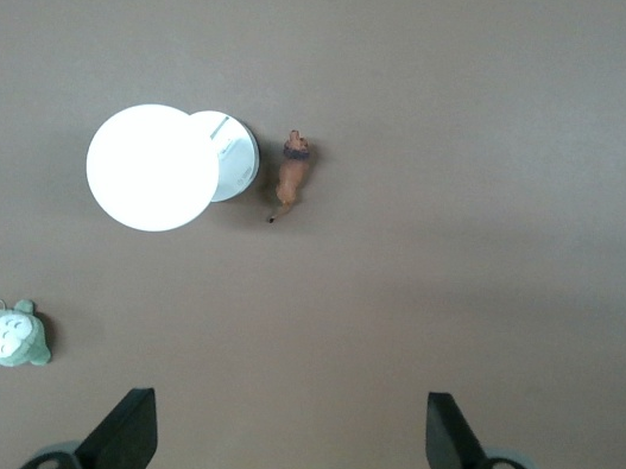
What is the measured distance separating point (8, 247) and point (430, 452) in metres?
0.72

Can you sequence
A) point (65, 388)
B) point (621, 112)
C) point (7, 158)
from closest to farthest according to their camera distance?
1. point (621, 112)
2. point (7, 158)
3. point (65, 388)

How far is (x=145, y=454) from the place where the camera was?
0.472 ft

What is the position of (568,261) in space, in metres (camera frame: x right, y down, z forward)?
(0.364, 0.039, 0.646)

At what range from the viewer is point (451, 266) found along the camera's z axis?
0.65 metres

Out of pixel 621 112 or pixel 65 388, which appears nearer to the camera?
pixel 621 112

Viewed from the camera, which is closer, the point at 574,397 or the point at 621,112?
the point at 621,112

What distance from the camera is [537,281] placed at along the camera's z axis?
2.139ft

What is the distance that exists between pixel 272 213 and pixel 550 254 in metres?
0.40

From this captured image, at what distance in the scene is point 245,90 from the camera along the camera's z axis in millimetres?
629

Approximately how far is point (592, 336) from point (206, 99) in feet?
2.13

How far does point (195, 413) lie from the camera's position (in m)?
0.70

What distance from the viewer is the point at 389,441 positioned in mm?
699

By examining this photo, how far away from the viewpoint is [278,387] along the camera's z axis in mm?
692

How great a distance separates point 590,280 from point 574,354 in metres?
0.11

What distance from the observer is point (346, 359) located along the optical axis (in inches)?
26.80

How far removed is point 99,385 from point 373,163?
532 millimetres

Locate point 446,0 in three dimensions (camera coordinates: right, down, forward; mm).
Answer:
(174, -305, 601)

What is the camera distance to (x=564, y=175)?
0.63 metres

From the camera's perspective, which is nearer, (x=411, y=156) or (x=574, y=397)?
(x=411, y=156)

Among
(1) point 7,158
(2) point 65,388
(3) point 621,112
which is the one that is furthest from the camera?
(2) point 65,388

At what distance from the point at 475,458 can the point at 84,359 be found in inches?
28.14

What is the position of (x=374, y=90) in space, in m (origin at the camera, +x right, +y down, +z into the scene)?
(0.083, -0.193, 0.622)
